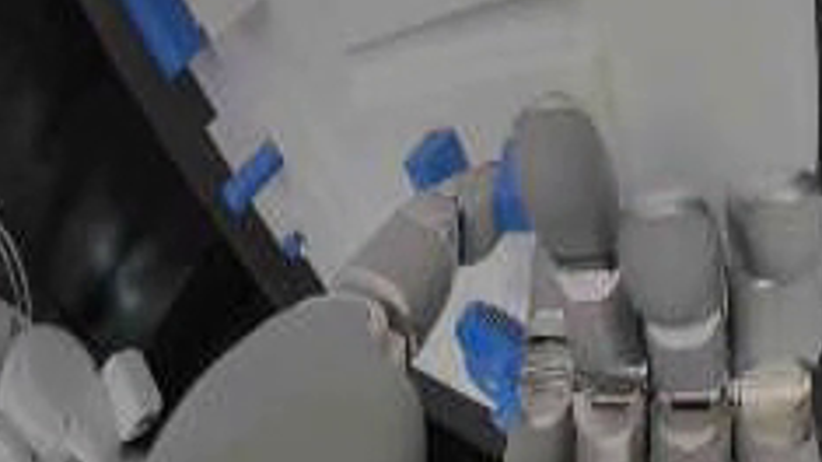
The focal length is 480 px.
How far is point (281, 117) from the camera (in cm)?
24.6
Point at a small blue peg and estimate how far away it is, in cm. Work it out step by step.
Pixel: (491, 351)
Edges: (489, 302), (489, 407)
Size in pixels = 407 - 302 = 105 px
True size ≈ 5.0 cm
Distance = focal length × true size / size in pixels = 480 × 5.0 / 105 = 22.9 cm
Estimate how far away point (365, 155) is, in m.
0.21
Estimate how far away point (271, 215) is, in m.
0.35
